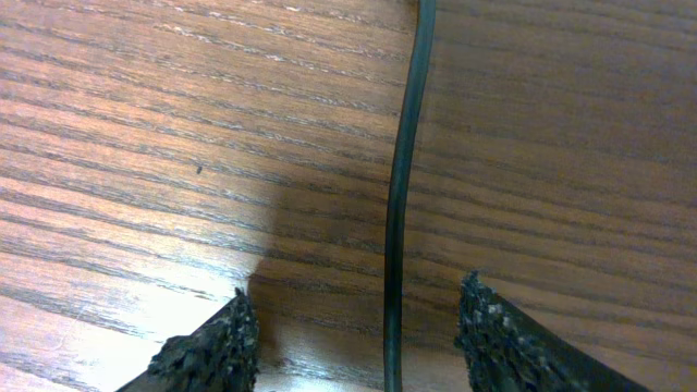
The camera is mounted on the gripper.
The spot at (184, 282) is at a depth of 10 centimetres.
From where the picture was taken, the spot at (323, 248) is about 10 centimetres away.
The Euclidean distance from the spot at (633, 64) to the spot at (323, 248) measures 11 centimetres.
